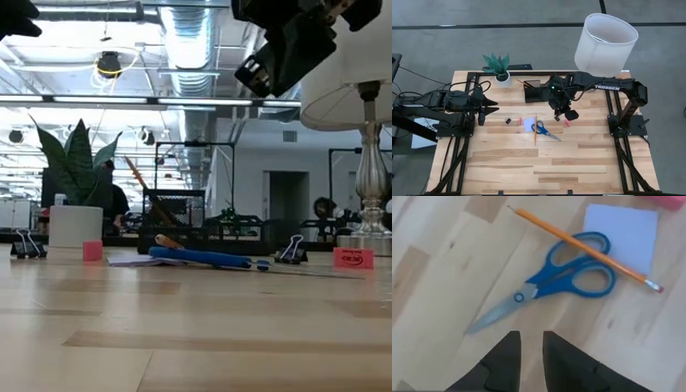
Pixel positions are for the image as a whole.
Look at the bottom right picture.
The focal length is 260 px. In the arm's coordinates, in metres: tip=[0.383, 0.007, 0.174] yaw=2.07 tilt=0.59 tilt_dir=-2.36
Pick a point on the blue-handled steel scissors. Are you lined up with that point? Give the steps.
Blue-handled steel scissors: pixel (564, 282)
Spot straight below the gripper: (547, 345)
Offset right in the image: about 0.020 m
Offset up in the image: about 0.069 m
Image right, in the arm's axes = (cos(yaw), sin(yaw)) = (cos(2.07), sin(2.07)) = (-0.479, 0.878)
Image up, in the arm's axes = (-sin(yaw), cos(yaw)) = (-0.878, -0.479)
Move = offset right * image right + offset up * image up = 0.020 * (-0.479, 0.878) + 0.069 * (-0.878, -0.479) = (-0.070, -0.015) m
New position = tip + move = (0.383, 0.007) + (-0.070, -0.015) = (0.313, -0.008) m
Length of the move = sqrt((-0.070)^2 + (-0.015)^2) = 0.072 m
Lined up (within 0.02 m)? 0.072 >= 0.02, so no
